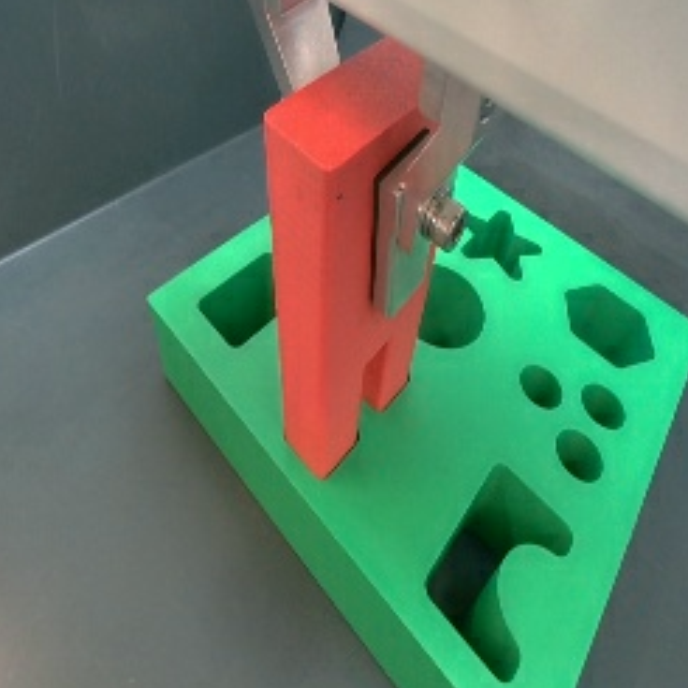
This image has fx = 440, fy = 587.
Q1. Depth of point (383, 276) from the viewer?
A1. Point (383, 276) sits about 13.4 centimetres away.

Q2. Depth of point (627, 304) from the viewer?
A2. Point (627, 304) sits about 27.0 centimetres away.

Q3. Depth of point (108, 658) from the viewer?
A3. Point (108, 658) sits about 18.6 centimetres away.

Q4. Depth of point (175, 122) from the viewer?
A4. Point (175, 122) sits about 37.1 centimetres away.

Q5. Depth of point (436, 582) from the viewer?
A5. Point (436, 582) sits about 21.9 centimetres away.

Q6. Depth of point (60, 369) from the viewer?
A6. Point (60, 369) sits about 26.2 centimetres away.

